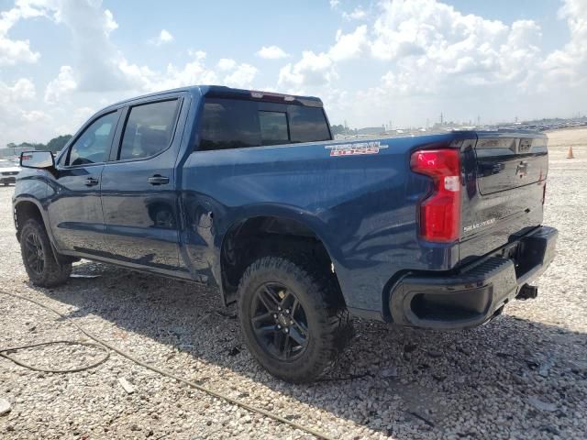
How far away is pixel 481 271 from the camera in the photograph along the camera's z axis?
2.45 meters

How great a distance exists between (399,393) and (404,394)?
0.03 meters

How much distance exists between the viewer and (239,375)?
3.27 meters

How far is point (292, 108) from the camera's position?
14.5 feet

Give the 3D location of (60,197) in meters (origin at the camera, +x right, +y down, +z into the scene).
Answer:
(-2.43, -0.23, 4.83)

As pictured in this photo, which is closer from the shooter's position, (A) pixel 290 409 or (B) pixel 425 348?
(A) pixel 290 409

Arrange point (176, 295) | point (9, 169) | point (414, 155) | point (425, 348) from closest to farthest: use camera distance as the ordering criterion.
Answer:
point (414, 155), point (425, 348), point (176, 295), point (9, 169)

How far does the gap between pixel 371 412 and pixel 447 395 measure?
0.53 metres

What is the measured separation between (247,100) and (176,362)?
2.22m

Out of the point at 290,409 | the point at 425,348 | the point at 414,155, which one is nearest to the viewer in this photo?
the point at 414,155

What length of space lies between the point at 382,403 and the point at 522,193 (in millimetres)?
1639

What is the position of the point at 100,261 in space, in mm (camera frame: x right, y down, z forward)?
(-1943, 420, 4656)

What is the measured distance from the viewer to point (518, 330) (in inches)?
149

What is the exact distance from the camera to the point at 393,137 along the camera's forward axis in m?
2.47

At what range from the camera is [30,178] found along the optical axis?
208 inches

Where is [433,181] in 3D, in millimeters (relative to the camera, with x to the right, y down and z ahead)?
(699, -190, 2311)

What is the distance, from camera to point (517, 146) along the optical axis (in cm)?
287

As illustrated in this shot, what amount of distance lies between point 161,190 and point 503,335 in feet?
9.69

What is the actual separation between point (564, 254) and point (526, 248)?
3253 millimetres

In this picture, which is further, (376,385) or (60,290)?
(60,290)

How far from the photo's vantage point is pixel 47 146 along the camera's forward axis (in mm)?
37219

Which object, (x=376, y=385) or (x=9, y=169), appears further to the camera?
(x=9, y=169)

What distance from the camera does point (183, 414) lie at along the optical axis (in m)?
2.79
